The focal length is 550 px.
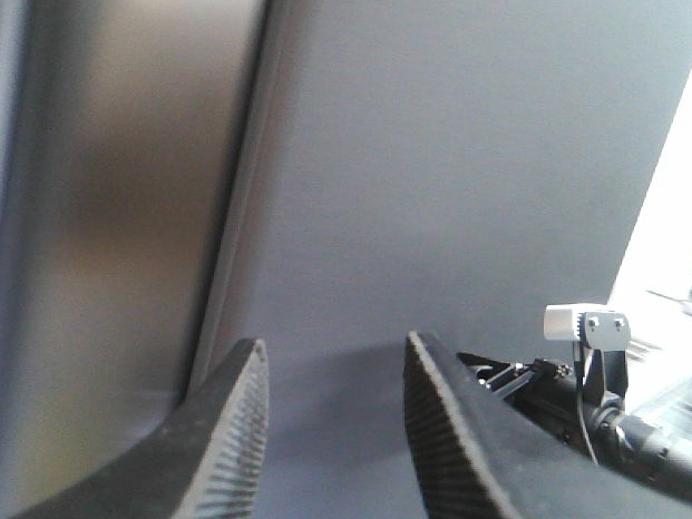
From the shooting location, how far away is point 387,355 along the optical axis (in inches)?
17.42

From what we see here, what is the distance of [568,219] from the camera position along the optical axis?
563 millimetres

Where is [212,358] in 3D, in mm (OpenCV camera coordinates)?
(-106, 78, 438)

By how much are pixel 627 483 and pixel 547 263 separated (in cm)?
54.4

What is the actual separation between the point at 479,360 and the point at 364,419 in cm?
14.9

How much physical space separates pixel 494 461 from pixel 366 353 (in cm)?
35.2

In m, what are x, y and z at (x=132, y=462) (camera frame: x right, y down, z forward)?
(-0.028, 0.026, 0.072)

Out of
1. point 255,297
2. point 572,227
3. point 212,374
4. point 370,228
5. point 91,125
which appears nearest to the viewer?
point 212,374

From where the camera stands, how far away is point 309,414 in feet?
1.32

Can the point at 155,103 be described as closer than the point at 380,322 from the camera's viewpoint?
Yes

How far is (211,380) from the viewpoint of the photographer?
0.323 feet

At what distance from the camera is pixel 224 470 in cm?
8.3

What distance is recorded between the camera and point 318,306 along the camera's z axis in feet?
1.25

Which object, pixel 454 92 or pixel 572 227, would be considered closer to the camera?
pixel 454 92

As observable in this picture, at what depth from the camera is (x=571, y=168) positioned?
1.756ft

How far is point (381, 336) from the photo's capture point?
0.43 meters

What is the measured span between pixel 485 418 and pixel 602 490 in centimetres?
2.1

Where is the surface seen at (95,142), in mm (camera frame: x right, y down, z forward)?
(-104, -49, 225)

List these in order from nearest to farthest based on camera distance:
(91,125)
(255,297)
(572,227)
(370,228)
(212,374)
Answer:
(212,374)
(91,125)
(255,297)
(370,228)
(572,227)

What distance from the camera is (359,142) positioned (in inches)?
13.86

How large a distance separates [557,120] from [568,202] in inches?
3.65

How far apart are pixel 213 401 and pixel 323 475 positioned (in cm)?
37.4
